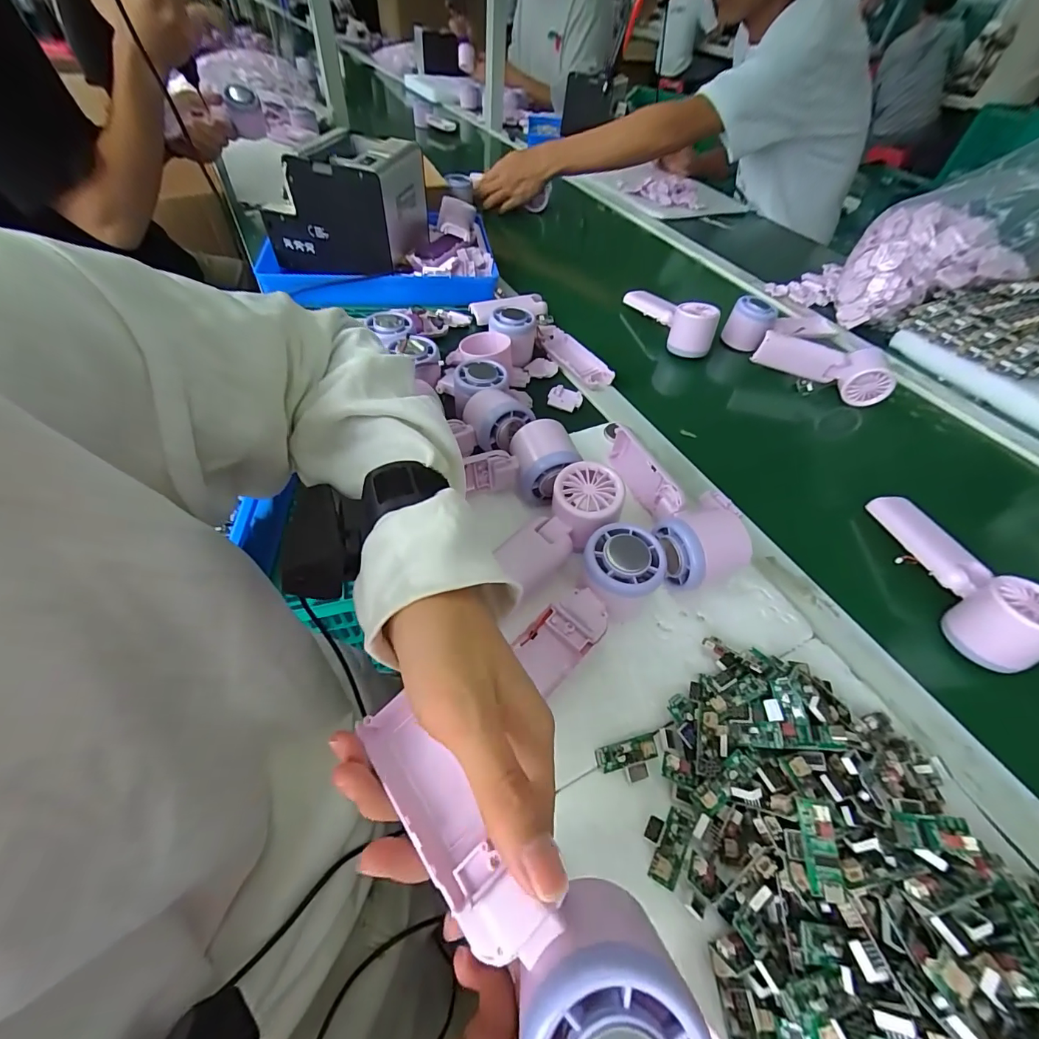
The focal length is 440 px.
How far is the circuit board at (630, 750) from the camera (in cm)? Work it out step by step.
Endpoints: (596, 763), (656, 744)
Physical size ≈ 3.9 cm
Size in the image = √((656 − 596)² + (763 − 744)²) = 63 px
Depth = focal length × physical size / size in the image = 440 × 3.9 / 63 = 27.2 cm
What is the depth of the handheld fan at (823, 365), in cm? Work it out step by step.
Endpoints: (765, 334), (893, 391)
Physical size ≈ 17.8 cm
Size in the image = √((893 − 765)² + (391 − 334)²) = 140 px
Depth = focal length × physical size / size in the image = 440 × 17.8 / 140 = 55.9 cm
